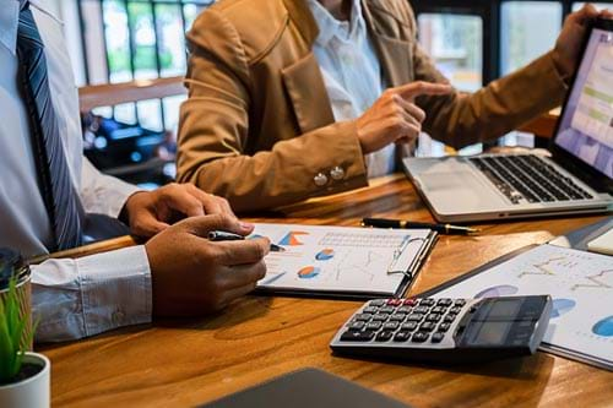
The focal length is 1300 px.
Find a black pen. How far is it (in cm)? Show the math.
Location: (412, 224)
Edges: (362, 221), (478, 230)
Apparent span = sqrt((478 - 362)^2 + (230 - 221)^2) = 116 px
Real span: about 12.7 cm
Depth = focal length * real span / apparent span = 1300 * 12.7 / 116 = 142.3 cm
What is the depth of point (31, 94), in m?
1.447
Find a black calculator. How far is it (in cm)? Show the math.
Location: (445, 330)
Edges: (332, 340), (548, 320)
Apparent span = sqrt((548 - 332)^2 + (340 - 320)^2) = 217 px
Real span: about 18.7 cm
Depth = focal length * real span / apparent span = 1300 * 18.7 / 217 = 112.0 cm
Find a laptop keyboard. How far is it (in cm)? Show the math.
Location: (529, 179)
Edges: (471, 162), (592, 197)
Apparent span = sqrt((592 - 471)^2 + (197 - 162)^2) = 126 px
Real span: about 15.3 cm
Depth = focal length * real span / apparent span = 1300 * 15.3 / 126 = 157.9 cm
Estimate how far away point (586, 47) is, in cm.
167.5
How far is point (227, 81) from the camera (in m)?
1.633
